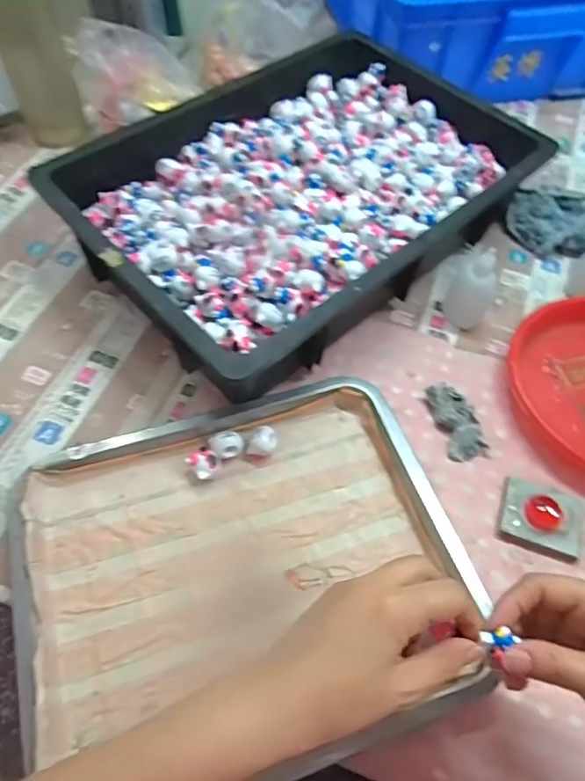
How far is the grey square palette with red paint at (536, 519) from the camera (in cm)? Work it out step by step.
Edges: (500, 505), (583, 532)
Physical size ≈ 7.1 cm
Size in pixels = √((583 - 500)² + (532 - 505)²) = 87 px
Focal length ≈ 540 px
Distance from the camera = focal length × physical size / size in pixels = 540 × 7.1 / 87 = 44.1 cm
